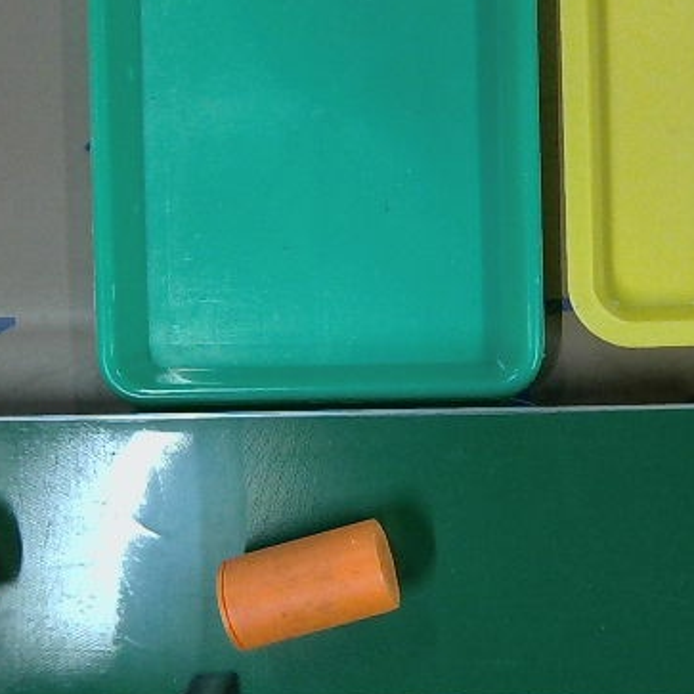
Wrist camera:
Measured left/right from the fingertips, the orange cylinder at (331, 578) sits 6.6 cm to the left.
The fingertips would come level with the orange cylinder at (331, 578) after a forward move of 26.9 cm.
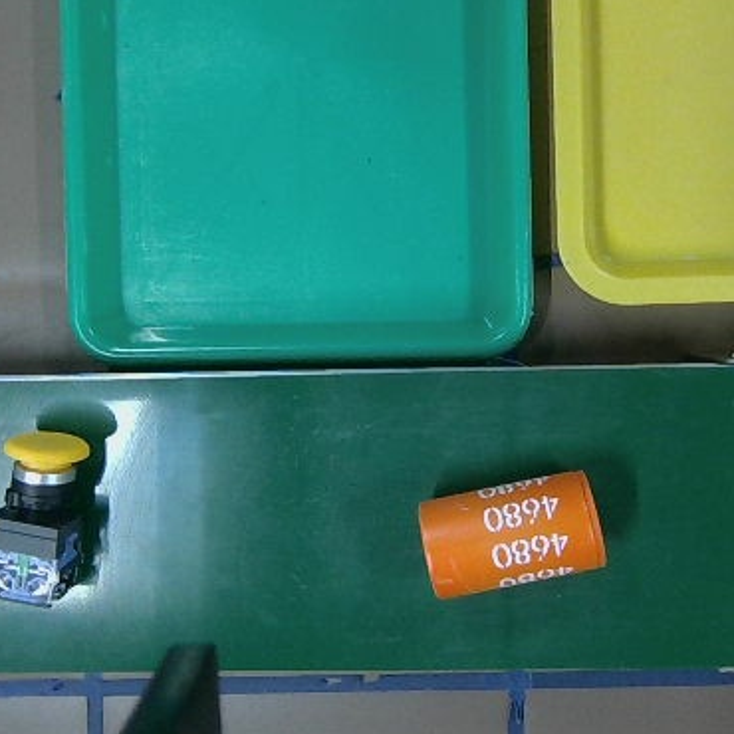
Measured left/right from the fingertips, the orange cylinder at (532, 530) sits 3.8 cm to the right.
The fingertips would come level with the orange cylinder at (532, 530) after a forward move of 26.5 cm.
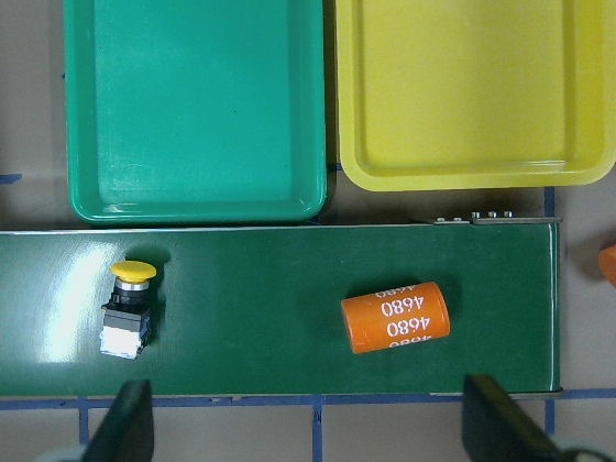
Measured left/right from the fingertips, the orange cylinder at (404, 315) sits 10.4 cm to the right.
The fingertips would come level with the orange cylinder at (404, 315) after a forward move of 26.7 cm.
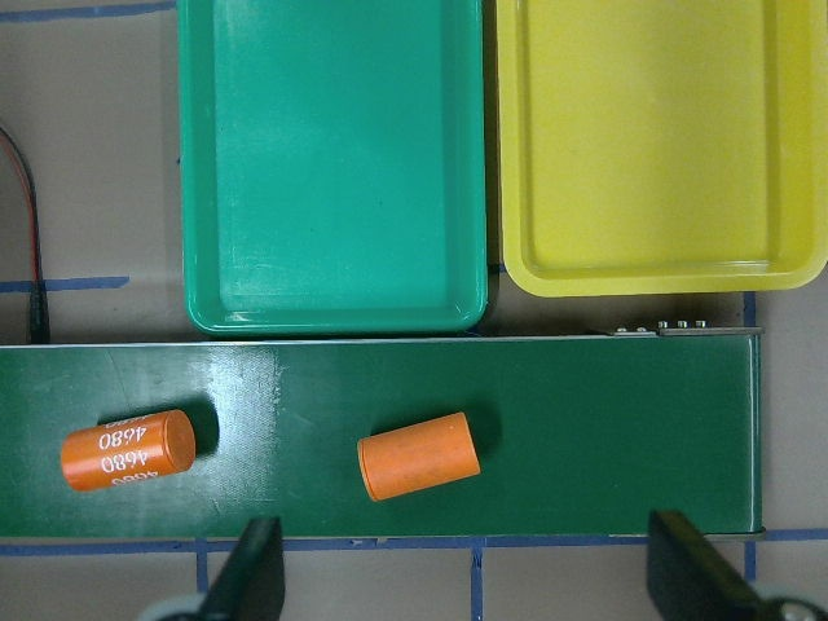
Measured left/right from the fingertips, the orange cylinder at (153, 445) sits 20.4 cm to the left.
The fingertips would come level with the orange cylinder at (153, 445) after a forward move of 26.9 cm.
